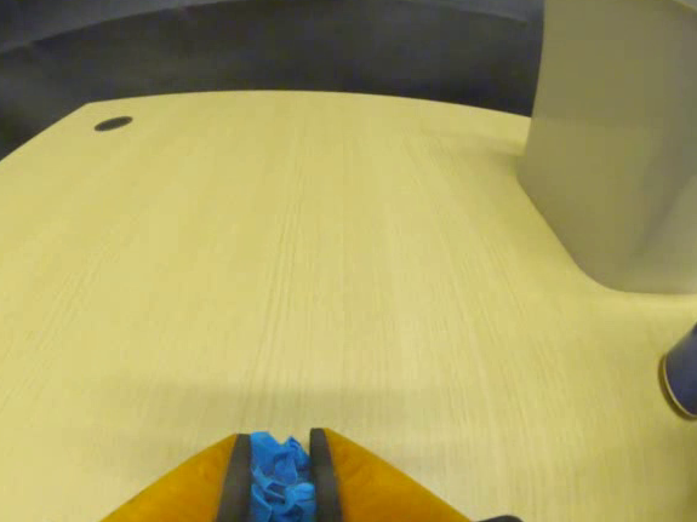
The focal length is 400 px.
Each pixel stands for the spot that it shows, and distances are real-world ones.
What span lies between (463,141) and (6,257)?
52.7 centimetres

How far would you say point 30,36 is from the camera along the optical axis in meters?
0.46

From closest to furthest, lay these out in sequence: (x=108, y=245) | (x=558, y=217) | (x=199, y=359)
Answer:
(x=199, y=359) < (x=108, y=245) < (x=558, y=217)

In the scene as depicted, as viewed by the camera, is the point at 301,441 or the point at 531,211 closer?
the point at 301,441

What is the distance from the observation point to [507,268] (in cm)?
28.1

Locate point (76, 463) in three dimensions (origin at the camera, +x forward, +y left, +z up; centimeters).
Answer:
(13.0, 12.7, -11.4)

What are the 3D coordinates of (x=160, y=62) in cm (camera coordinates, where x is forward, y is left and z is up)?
(58.1, 33.2, 43.6)

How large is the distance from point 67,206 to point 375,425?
338 mm

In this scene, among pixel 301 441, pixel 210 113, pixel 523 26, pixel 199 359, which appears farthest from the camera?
pixel 523 26

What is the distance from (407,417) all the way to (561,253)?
0.22m

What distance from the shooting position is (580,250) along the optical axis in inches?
11.16

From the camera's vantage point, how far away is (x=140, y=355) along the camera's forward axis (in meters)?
0.19

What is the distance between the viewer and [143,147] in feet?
1.29

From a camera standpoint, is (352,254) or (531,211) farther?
(531,211)

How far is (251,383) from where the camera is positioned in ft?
0.61

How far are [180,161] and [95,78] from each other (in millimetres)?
484

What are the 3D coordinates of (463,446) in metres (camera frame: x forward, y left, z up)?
(0.169, -0.062, -0.103)

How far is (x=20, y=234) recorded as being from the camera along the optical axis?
0.25m

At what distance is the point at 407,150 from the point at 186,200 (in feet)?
0.83

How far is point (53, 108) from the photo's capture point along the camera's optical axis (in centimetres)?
59.0

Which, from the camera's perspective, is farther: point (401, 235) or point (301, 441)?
point (401, 235)

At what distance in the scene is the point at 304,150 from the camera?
1.311 feet

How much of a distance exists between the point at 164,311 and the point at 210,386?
6.7cm
